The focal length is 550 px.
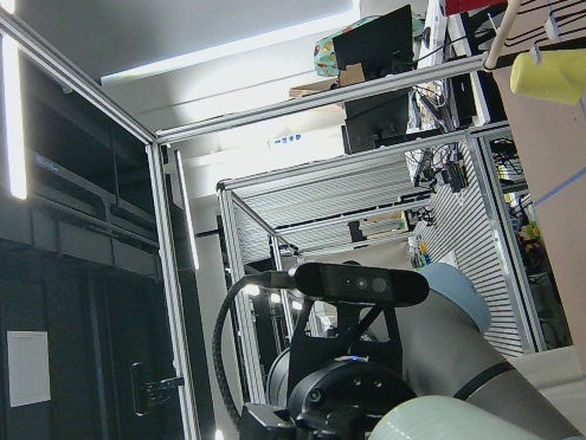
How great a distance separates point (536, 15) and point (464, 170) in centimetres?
120.0

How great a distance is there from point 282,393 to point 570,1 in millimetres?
869

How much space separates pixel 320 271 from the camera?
0.359m

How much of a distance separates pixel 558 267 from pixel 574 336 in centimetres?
16.0

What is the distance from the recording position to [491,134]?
2065mm

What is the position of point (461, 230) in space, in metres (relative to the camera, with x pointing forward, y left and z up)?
(2.555, -0.770, -0.045)

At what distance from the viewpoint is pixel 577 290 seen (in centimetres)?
121.9

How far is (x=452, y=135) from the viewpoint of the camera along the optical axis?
2093 millimetres

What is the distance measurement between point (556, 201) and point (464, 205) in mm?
1150

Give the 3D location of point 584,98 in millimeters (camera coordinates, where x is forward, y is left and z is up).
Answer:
(969, -504, 211)

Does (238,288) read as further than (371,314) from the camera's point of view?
Yes

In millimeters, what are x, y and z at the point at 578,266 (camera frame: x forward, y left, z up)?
(1181, -597, -98)

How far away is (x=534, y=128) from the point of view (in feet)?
4.071

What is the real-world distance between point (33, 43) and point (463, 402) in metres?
1.064

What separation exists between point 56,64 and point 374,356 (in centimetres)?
101.2

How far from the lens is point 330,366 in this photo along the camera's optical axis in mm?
323

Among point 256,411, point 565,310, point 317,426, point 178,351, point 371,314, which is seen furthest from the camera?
point 178,351

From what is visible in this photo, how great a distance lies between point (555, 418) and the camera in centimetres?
40.1

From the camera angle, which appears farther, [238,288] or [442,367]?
[442,367]

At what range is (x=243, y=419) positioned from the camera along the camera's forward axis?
30.9 centimetres

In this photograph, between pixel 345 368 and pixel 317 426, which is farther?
pixel 345 368

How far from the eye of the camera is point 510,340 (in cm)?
210.2

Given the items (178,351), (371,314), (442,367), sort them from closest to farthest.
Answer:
(371,314) < (442,367) < (178,351)
